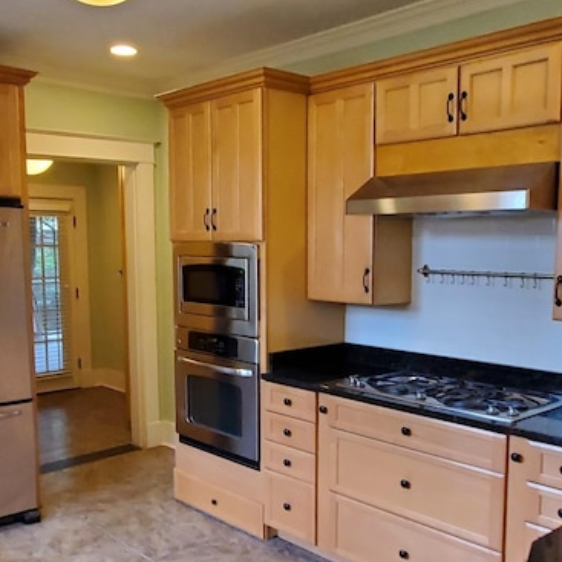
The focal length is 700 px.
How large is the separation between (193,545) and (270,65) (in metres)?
2.71

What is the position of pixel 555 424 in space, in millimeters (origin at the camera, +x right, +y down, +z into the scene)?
(953, 502, 2431)

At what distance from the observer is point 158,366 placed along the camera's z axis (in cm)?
516

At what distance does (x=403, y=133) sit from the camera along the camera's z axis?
10.3 feet

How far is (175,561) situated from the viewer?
3.30 metres

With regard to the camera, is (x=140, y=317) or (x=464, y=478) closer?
(x=464, y=478)

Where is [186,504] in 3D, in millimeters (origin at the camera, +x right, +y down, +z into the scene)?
(-546, 1287, 3981)

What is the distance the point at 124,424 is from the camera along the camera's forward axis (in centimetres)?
579

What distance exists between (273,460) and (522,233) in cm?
157

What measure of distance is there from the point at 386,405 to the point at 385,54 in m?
1.82

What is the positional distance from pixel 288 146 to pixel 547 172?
4.27ft

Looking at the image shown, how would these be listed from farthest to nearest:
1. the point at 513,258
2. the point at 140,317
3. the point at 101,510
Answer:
the point at 140,317 → the point at 101,510 → the point at 513,258

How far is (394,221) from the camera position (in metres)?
3.39

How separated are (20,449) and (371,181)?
229cm

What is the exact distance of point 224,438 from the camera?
12.1 feet

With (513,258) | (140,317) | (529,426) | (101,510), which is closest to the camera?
(529,426)

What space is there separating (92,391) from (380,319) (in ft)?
14.1

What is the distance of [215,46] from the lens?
160 inches

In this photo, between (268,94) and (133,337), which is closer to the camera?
(268,94)

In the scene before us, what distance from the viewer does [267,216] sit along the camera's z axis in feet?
11.2

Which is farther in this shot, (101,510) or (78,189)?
(78,189)

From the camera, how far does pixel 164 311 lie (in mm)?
5093

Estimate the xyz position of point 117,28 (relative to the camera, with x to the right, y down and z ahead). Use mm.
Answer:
(-831, -1276, 3652)
